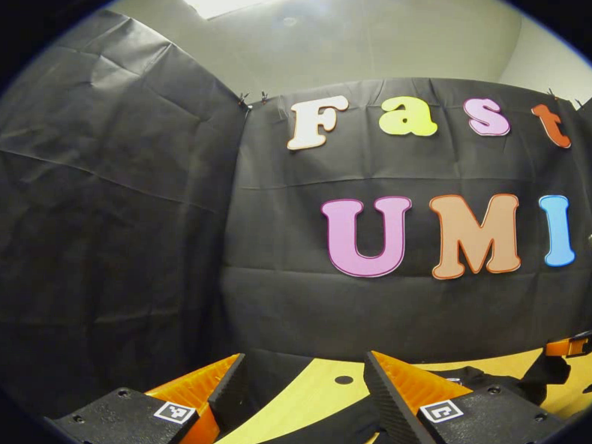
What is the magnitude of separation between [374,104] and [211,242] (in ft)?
3.115

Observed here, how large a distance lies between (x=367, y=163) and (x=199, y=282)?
30.94 inches

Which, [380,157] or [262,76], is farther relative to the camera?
[262,76]

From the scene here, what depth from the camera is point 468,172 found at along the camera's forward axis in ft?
2.124

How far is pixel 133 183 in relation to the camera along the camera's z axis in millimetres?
552

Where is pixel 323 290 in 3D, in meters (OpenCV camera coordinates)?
(0.091, 0.263, 0.769)

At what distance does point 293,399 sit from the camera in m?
0.410

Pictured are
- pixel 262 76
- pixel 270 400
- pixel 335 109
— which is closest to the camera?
pixel 270 400

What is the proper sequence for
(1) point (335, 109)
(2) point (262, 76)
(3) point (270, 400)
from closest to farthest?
(3) point (270, 400) < (1) point (335, 109) < (2) point (262, 76)

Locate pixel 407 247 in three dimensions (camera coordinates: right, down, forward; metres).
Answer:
(0.351, 0.086, 0.691)

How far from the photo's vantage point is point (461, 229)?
61.9cm

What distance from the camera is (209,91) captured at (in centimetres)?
87.5

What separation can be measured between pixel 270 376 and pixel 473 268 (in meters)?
0.852

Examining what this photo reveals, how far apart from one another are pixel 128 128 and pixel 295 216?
2.252ft

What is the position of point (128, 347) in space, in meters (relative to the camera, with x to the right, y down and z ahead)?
(-0.455, 0.361, 0.428)

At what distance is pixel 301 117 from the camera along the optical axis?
105.2 cm

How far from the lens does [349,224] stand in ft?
2.618

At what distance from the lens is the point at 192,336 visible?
676 mm

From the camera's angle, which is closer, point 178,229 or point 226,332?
point 178,229

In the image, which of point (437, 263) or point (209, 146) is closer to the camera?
point (437, 263)

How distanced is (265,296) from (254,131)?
2.990 feet

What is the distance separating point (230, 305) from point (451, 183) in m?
0.982

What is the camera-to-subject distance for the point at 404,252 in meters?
0.693
